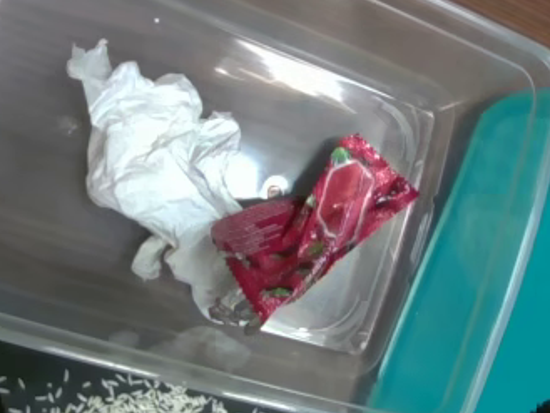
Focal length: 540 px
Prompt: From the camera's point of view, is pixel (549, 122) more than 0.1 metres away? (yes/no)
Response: Yes.

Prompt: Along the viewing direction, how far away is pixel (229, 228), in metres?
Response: 0.273 metres.

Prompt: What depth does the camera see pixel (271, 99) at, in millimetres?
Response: 321 millimetres.

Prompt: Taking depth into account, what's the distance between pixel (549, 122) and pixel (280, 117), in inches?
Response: 5.6 inches.

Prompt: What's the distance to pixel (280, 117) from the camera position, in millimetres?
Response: 322 millimetres.

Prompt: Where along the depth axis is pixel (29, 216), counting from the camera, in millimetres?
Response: 295 millimetres.

